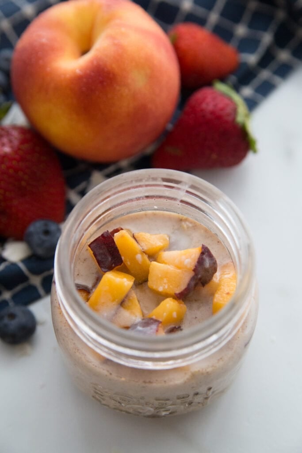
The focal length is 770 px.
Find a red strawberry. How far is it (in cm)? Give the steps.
Location: (208, 132)
Edges: (155, 166), (244, 103)
Span in the image = √((244 − 155)² + (166 − 103)²) = 109 px
Real span ≈ 5.9 cm
Distance = focal length × real span ÷ span in the image = 770 × 5.9 ÷ 109 = 41.7 cm
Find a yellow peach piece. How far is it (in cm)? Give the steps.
Location: (224, 287)
Edges: (214, 314), (231, 263)
Span in the image = √((231 − 214)² + (314 − 263)²) = 54 px
Real span ≈ 2.2 cm
Distance = focal length × real span ÷ span in the image = 770 × 2.2 ÷ 54 = 31.4 cm
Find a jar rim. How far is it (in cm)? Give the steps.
Location: (129, 338)
Edges: (112, 357), (196, 176)
Span in the image = √((196 − 112)² + (357 − 176)²) = 200 px
Real span ≈ 7.7 cm
Distance = focal length × real span ÷ span in the image = 770 × 7.7 ÷ 200 = 29.6 cm
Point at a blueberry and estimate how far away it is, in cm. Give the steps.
Location: (43, 237)
Edges: (42, 257), (43, 219)
Span in the image = √((43 − 42)² + (257 − 219)²) = 38 px
Real span ≈ 1.9 cm
Distance = focal length × real span ÷ span in the image = 770 × 1.9 ÷ 38 = 38.5 cm
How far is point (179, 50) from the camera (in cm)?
44.4
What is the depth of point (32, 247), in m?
0.388
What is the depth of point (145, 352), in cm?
28.9
